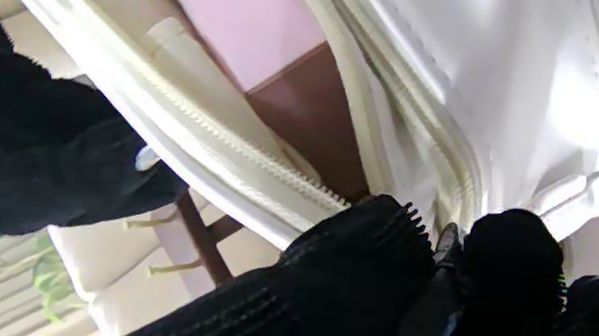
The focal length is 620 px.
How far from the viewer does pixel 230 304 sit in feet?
0.282

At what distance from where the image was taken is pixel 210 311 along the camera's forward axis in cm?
8.5

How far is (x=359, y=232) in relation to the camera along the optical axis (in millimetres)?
97

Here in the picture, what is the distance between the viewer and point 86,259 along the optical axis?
24.18 inches

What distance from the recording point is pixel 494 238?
4.34 inches
